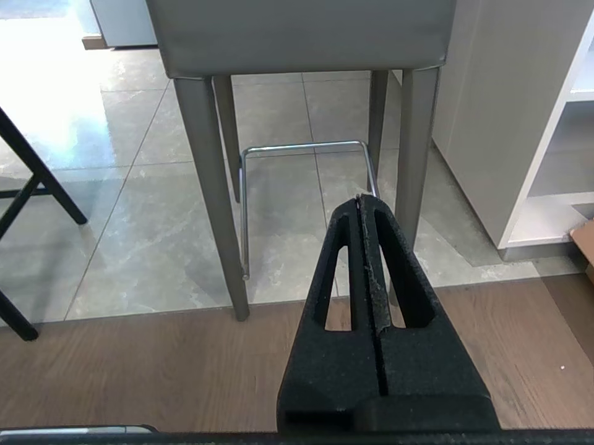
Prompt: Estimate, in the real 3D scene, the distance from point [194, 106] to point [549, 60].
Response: 0.592 m.

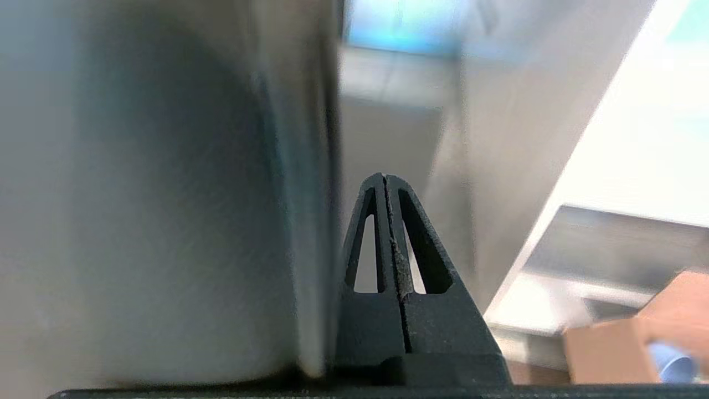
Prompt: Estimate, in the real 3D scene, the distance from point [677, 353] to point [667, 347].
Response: 0.022 m.

